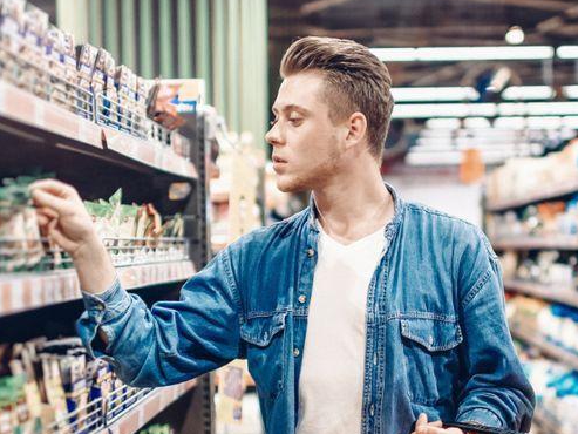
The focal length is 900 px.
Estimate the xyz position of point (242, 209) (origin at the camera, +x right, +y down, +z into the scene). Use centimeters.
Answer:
(-20, -3, 393)

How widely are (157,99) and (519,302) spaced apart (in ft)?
18.4

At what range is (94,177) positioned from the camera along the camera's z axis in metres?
2.94

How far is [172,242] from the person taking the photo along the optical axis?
295cm

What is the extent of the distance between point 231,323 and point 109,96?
66cm

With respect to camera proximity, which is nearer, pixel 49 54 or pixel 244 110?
pixel 49 54

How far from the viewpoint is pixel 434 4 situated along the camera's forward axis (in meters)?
10.4

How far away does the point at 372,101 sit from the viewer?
2.02m

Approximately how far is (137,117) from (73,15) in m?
2.57

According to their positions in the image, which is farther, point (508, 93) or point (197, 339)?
point (508, 93)

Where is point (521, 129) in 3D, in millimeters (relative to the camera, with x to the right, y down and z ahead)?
(4591, -1730, 17584)

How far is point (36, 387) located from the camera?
6.33 feet

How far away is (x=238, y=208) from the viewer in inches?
151

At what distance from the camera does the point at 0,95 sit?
5.21ft

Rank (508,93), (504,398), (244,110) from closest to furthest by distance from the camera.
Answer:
(504,398)
(244,110)
(508,93)

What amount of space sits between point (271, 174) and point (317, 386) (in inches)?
178

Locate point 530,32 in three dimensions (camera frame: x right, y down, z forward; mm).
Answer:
(2969, -2267, 10980)

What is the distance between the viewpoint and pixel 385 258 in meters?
1.96

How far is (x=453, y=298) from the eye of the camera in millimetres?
1971

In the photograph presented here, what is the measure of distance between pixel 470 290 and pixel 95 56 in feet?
3.47

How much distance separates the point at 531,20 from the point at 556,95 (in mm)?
2762

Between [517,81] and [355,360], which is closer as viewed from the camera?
[355,360]

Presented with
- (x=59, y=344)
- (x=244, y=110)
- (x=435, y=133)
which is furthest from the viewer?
(x=435, y=133)
